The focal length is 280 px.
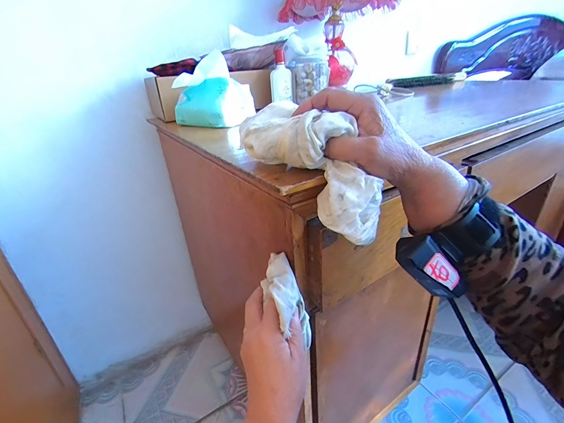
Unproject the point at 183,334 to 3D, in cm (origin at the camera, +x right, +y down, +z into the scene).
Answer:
(-36.4, 45.7, 105.1)

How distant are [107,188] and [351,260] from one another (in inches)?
30.13

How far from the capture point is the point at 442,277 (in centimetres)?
26.1

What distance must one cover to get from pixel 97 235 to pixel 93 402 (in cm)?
52.0

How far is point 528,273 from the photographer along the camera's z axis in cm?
24.9

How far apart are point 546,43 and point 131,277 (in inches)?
93.85

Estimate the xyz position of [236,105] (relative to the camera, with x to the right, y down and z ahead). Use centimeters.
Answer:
(-8.6, -20.0, 53.7)

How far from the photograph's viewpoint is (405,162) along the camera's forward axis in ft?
0.82

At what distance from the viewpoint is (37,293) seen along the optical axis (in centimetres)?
78.0

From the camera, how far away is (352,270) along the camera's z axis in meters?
0.36

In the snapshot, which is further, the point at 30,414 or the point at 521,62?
the point at 521,62

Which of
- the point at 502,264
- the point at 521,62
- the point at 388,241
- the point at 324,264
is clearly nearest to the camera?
the point at 502,264

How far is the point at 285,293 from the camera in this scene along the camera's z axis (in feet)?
0.96

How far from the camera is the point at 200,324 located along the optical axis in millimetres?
1084

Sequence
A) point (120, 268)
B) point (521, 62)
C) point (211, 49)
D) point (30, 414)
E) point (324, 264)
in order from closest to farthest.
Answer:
point (324, 264) → point (30, 414) → point (211, 49) → point (120, 268) → point (521, 62)

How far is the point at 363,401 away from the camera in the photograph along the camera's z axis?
61.5 centimetres

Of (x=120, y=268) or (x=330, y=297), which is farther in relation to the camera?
(x=120, y=268)

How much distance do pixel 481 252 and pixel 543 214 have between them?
1.15 meters

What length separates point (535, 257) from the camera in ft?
0.81

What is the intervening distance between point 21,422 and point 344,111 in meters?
0.84

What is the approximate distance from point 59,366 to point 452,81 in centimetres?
160.1

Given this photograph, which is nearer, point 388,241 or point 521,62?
point 388,241

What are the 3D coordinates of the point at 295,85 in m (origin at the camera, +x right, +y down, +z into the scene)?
(0.035, -0.316, 0.713)
